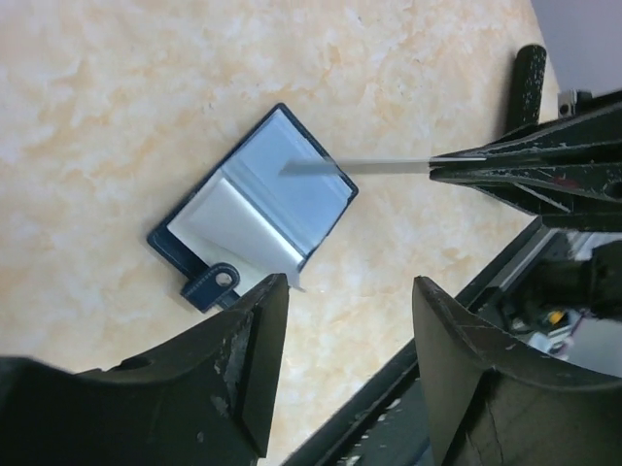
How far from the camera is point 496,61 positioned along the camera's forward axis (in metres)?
0.538

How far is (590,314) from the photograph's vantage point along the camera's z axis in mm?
461

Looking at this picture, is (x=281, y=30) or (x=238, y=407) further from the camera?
(x=281, y=30)

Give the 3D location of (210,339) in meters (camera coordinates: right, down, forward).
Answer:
(-0.021, 0.022, 0.090)

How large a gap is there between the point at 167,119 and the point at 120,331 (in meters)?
0.145

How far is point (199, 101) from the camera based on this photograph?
1.036 ft

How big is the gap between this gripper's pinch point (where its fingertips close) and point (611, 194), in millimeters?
124

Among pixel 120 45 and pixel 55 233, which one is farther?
pixel 120 45

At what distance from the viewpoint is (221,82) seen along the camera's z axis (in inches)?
12.84

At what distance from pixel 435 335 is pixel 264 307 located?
0.046 meters

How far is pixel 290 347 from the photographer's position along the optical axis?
33.5 centimetres

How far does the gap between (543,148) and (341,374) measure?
25.2 cm

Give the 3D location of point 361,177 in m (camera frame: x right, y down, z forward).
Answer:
(0.048, -0.052, 0.392)

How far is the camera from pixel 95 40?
0.925 ft

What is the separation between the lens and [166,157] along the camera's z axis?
299 mm

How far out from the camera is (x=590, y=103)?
0.214 meters

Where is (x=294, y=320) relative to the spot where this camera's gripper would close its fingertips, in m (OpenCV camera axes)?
(-0.025, 0.051, 0.191)

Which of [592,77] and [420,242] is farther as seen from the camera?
[592,77]

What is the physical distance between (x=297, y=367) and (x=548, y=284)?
347 millimetres

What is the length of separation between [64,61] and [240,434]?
271mm

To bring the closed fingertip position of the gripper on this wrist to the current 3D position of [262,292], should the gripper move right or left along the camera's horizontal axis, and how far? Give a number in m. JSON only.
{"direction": "left", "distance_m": 0.027}

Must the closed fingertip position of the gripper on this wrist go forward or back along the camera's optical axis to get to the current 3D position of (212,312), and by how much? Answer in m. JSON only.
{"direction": "forward", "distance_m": 0.154}

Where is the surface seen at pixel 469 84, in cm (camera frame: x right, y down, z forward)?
(19.5, -18.2, 50.0)

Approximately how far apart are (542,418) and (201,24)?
1.135 ft

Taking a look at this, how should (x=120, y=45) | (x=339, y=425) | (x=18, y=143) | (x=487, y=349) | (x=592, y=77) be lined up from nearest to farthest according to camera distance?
1. (x=487, y=349)
2. (x=18, y=143)
3. (x=120, y=45)
4. (x=339, y=425)
5. (x=592, y=77)

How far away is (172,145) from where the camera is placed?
0.302m

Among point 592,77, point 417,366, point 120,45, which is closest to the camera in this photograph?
point 120,45
